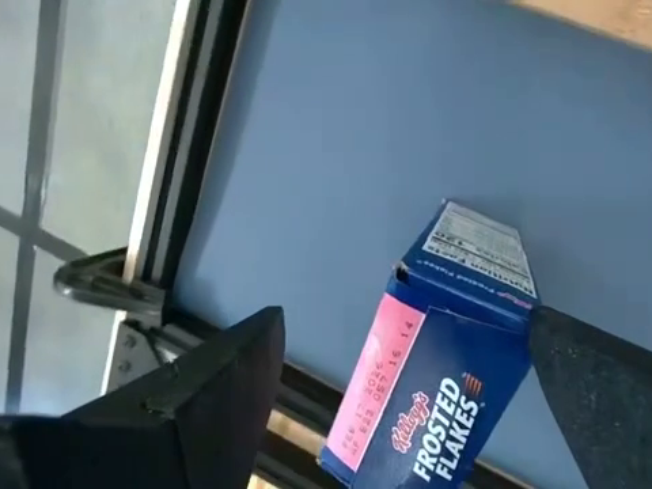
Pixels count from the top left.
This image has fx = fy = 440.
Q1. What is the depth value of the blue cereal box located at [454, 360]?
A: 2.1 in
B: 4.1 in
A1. B

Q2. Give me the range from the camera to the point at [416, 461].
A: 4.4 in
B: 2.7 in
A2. A

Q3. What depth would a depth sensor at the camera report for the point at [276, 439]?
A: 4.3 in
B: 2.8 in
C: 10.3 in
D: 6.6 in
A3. C

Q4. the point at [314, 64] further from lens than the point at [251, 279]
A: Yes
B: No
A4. B

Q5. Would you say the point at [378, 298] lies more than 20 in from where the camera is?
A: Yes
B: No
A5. B

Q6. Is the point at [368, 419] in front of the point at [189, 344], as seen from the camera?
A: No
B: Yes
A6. B

